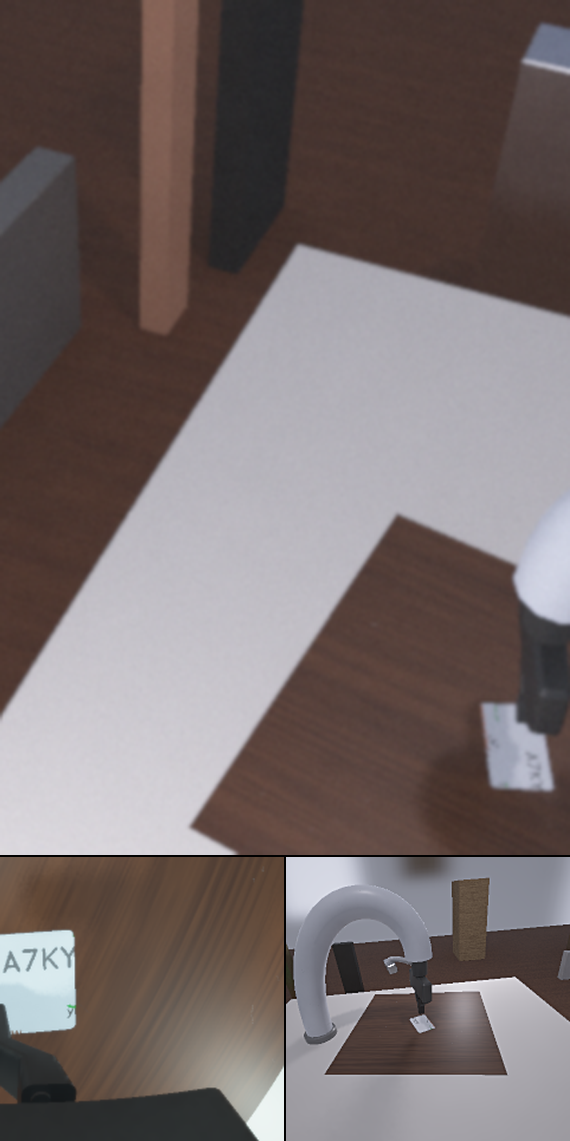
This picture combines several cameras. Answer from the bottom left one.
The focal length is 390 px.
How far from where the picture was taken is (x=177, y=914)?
0.207 m

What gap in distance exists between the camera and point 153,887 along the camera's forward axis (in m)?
0.196

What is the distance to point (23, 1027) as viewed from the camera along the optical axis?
197mm

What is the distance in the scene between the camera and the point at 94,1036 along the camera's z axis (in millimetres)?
214

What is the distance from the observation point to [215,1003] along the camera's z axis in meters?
0.236

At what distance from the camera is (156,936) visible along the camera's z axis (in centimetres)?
20.6

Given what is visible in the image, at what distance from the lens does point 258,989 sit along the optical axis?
0.246m
